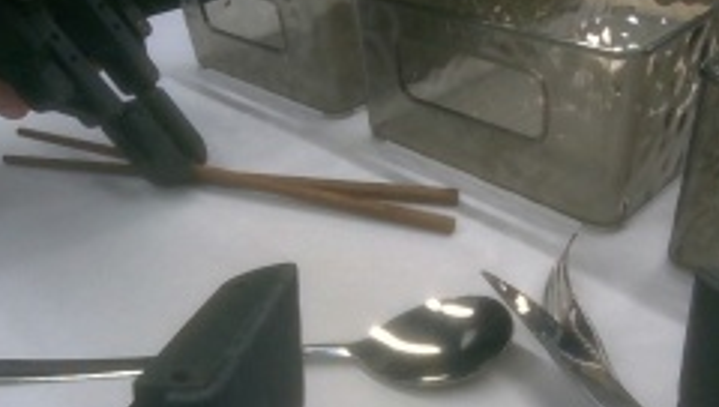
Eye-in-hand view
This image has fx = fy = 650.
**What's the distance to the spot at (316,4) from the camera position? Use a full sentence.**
The spot at (316,4) appears at a camera distance of 35 cm.

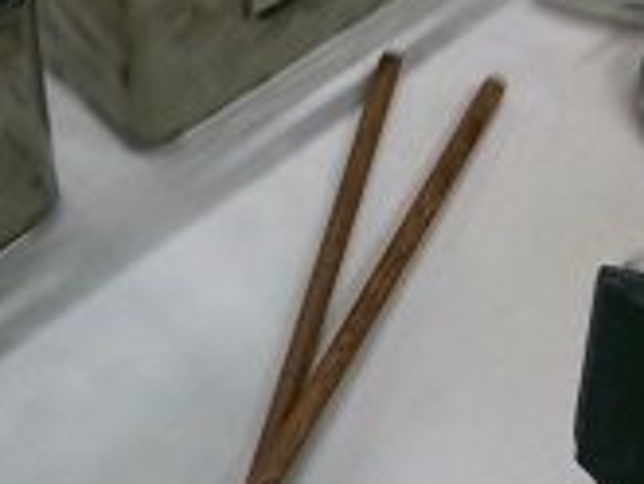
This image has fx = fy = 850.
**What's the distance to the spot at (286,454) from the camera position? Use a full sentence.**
The spot at (286,454) appears at a camera distance of 19 cm.

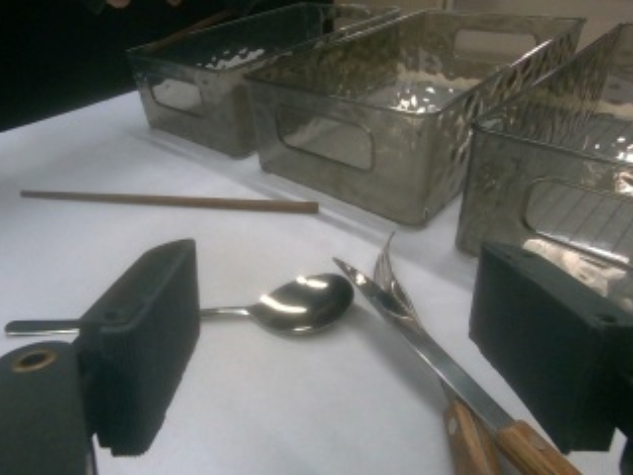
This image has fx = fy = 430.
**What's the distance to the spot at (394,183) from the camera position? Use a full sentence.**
The spot at (394,183) appears at a camera distance of 26 cm.

